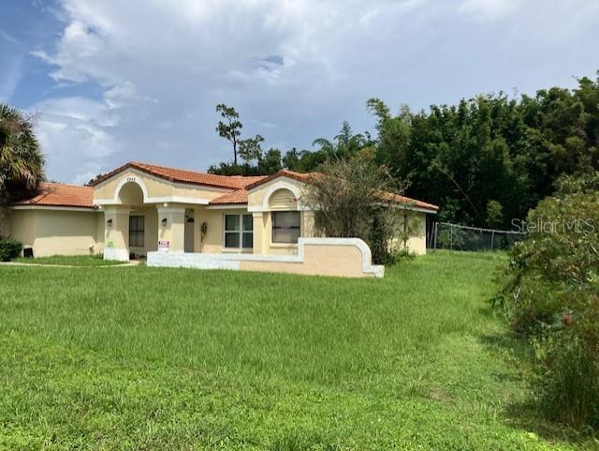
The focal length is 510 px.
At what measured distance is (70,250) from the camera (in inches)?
1060

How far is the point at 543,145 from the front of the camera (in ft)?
100

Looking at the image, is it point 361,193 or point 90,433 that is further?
point 361,193

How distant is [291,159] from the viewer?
50.5 meters

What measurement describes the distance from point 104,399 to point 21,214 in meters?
24.4

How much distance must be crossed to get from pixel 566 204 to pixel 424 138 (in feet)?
81.1

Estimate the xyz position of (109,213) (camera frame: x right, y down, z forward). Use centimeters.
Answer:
(-949, -61, 2547)

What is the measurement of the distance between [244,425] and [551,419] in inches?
131

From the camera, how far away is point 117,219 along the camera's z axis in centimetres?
2522

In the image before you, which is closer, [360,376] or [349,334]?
[360,376]

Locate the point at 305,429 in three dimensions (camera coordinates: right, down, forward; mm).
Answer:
(55, 1830, 4586)

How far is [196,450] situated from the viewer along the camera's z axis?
13.6 ft

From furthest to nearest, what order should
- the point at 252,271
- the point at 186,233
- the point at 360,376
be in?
1. the point at 186,233
2. the point at 252,271
3. the point at 360,376

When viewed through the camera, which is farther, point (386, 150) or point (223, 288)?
point (386, 150)

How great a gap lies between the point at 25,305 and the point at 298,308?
5.76m

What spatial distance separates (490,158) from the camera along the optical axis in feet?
99.3

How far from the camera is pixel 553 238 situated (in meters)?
8.85

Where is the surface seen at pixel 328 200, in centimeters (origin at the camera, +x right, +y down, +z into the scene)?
(107, -95, 1914)

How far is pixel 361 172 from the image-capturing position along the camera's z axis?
19.0 meters

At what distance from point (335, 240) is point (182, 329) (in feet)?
29.8

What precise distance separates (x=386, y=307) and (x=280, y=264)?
7.46m

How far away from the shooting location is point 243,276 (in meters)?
16.5

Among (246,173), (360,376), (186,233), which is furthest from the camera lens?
(246,173)
